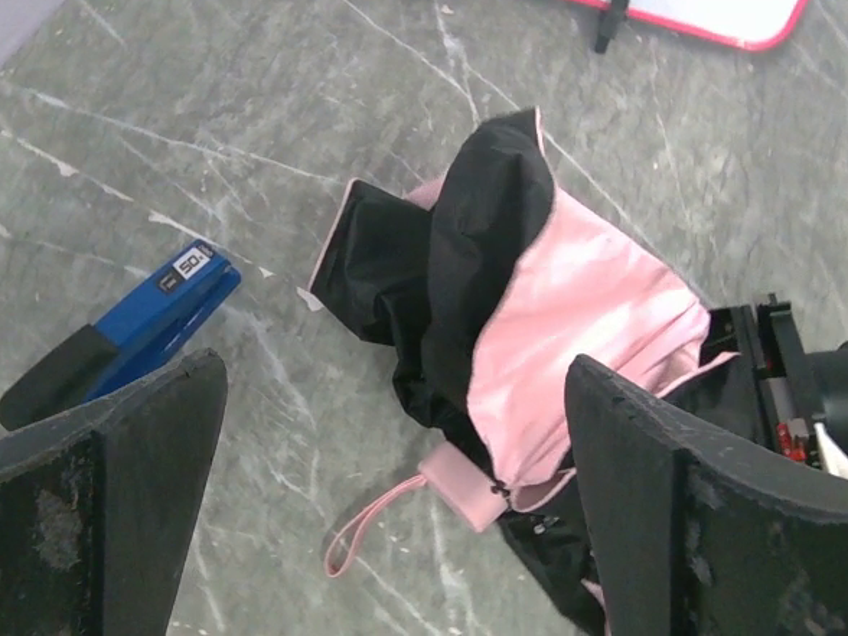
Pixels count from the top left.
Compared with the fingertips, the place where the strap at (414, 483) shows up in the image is lower.
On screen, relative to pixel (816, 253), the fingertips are lower.
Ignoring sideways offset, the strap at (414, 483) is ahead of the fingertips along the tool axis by 0.068 m.
